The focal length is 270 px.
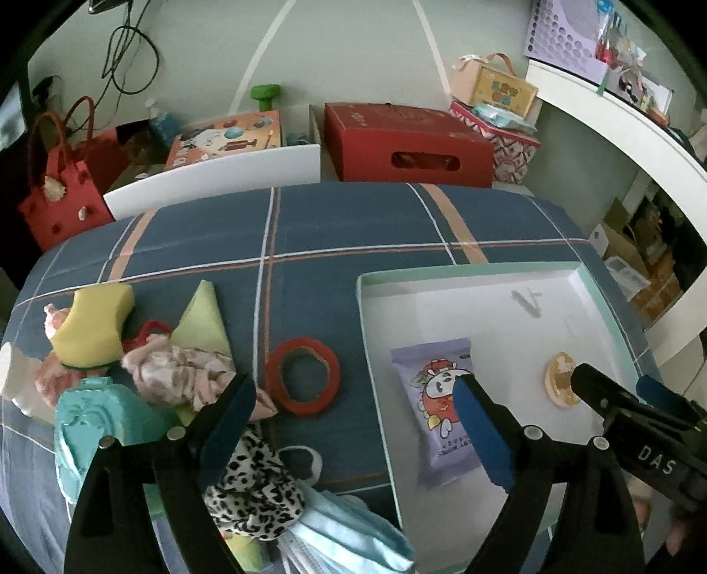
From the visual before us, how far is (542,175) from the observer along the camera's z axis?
797 mm

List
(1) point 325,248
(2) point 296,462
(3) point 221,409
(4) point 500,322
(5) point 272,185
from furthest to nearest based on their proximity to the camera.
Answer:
(5) point 272,185
(1) point 325,248
(4) point 500,322
(2) point 296,462
(3) point 221,409

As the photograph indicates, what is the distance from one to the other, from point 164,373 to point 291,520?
119 millimetres

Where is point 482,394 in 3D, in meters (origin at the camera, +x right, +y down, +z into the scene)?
(0.050, 0.034, 0.091)

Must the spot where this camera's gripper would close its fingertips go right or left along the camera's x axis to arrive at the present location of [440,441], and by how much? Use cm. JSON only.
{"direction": "right", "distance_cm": 5.7}

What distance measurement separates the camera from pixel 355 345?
0.215 meters

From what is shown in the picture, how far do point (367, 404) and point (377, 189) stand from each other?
0.950 ft

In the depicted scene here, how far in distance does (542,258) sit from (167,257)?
469 millimetres

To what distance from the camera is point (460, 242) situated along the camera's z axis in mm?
297

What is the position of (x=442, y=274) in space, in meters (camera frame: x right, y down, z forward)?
(0.080, -0.026, 0.233)

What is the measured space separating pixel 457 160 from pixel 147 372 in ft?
1.906

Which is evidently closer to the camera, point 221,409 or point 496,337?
point 221,409

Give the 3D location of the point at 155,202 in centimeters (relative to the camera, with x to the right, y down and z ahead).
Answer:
(-33.1, -17.1, 34.7)

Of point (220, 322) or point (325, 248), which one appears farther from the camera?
point (325, 248)

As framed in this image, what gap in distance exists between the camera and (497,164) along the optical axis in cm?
54.3

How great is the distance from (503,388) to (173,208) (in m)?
0.462

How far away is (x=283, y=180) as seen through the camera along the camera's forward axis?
387 millimetres

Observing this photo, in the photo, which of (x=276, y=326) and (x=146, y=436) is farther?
(x=276, y=326)

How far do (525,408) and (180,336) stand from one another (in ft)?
0.978

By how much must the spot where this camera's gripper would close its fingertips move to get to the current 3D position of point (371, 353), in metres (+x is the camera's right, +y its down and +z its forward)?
(0.015, 0.004, 0.077)

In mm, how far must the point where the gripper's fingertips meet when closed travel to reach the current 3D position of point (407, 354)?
64

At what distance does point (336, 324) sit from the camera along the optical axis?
22.5 centimetres

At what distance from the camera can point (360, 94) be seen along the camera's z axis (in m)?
0.535

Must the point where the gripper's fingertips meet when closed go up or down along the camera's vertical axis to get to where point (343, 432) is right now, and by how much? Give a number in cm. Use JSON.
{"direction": "down", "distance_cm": 5.5}

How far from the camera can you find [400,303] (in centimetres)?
23.5

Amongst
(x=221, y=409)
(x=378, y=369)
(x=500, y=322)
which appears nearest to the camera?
(x=221, y=409)

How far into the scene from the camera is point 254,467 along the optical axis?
0.412 ft
